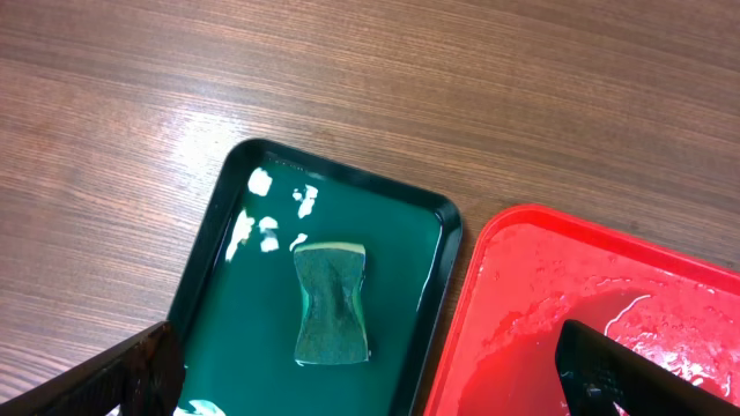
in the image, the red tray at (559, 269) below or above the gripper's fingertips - Above.
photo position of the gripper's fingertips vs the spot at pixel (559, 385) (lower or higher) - Higher.
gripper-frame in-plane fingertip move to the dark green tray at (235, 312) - 4.3 inches to the left, 5.4 inches down.
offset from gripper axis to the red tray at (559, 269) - 6.3 inches to the right, 4.5 inches down.
